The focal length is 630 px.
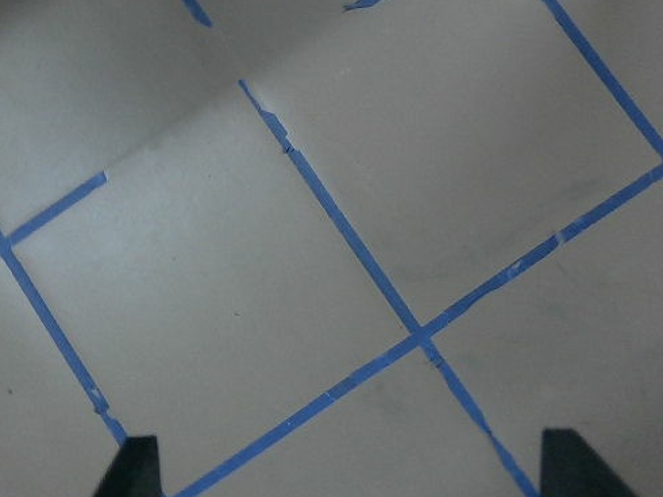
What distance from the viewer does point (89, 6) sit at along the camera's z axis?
50.4 cm

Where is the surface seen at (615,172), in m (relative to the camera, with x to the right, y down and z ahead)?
(0.218, -0.059, 0.494)

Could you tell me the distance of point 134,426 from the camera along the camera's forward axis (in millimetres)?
490

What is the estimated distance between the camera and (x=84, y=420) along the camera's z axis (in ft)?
1.611

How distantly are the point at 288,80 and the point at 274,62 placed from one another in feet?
0.060

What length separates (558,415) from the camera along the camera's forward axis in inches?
19.18

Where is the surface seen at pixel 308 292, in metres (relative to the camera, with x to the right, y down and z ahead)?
(-0.018, 0.034, 0.493)

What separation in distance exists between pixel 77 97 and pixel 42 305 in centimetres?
17.1

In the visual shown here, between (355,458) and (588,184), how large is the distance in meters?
0.276

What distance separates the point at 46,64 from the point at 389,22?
284 millimetres

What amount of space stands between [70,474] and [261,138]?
30.4 centimetres

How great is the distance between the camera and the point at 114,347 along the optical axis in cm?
49.3

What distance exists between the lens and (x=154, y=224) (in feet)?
1.630

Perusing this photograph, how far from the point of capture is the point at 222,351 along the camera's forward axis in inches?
19.37

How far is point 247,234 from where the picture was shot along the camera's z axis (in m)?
0.495

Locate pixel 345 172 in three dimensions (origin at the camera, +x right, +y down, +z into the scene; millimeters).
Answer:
(11, -60, 497)

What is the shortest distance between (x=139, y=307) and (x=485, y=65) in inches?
13.17

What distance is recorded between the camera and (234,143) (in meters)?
0.499
